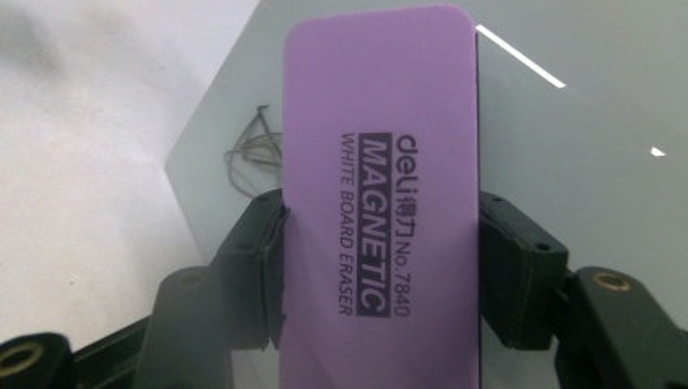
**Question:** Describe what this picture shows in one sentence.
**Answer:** A black robotic gripper holds a purple Deli magnetic whiteboard eraser above a pale, glossy surface with a dark scribble on it.

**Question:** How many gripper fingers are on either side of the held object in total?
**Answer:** Two gripper fingers

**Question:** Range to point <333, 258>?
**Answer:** Estimated at 3.3 inches.

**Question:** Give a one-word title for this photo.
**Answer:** Eraser

